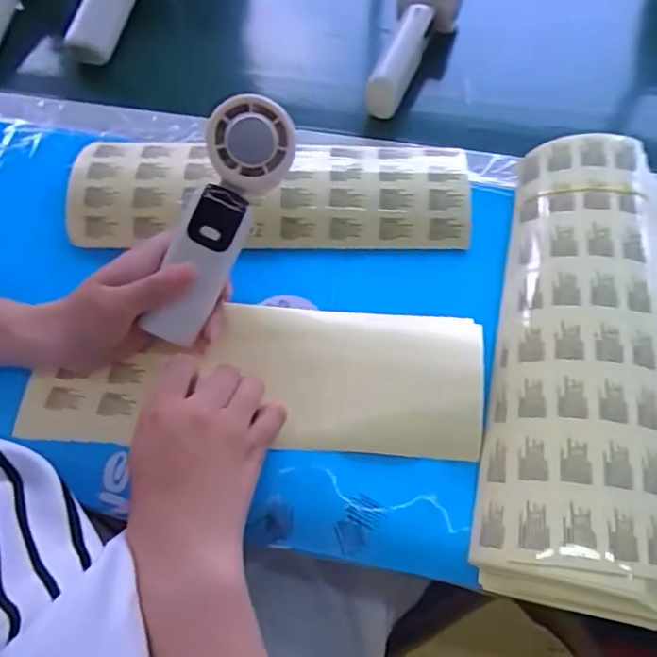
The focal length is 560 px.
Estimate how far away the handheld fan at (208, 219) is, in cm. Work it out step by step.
Edge pixels: (272, 100), (154, 336)
True size ~ 17.6 cm
Apparent size = sqrt((272 - 154)**2 + (336 - 100)**2) = 264 px
Depth = focal length * true size / apparent size = 560 * 17.6 / 264 = 37.3 cm
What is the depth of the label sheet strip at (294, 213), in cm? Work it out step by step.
Edge pixels: (65, 193), (471, 198)
True size ~ 31.9 cm
Apparent size = sqrt((471 - 65)**2 + (198 - 193)**2) = 406 px
Depth = focal length * true size / apparent size = 560 * 31.9 / 406 = 44.0 cm
